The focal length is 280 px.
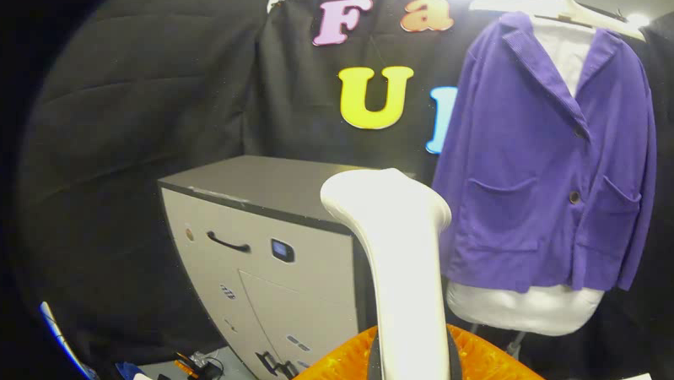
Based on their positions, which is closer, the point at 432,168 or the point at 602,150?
the point at 602,150

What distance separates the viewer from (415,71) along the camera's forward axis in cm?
101.2

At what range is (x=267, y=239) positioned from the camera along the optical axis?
0.411 metres

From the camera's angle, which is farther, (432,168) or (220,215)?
(432,168)

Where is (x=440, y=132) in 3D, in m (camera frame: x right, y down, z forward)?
(0.396, -0.269, 1.013)

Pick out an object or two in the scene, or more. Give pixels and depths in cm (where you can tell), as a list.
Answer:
- grey cabinet (264, 258): 43.4 cm
- white garment steamer (399, 301): 11.6 cm
- purple jacket (551, 165): 35.8 cm
- white hanger (563, 5)

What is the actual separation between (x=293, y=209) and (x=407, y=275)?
10.83 inches

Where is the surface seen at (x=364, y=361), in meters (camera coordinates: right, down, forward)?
(0.006, 0.081, 0.095)

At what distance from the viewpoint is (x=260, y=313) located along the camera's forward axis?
20.70 inches

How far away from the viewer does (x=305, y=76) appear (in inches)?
43.81

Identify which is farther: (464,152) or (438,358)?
(464,152)

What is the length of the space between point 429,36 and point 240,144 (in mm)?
978

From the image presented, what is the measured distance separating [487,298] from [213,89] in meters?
1.295

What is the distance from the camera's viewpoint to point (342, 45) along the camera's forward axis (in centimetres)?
107.6

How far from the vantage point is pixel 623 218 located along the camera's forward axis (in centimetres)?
27.9

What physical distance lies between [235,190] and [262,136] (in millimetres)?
815

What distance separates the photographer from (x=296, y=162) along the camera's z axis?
67.3 cm

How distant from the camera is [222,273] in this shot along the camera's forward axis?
0.530 metres
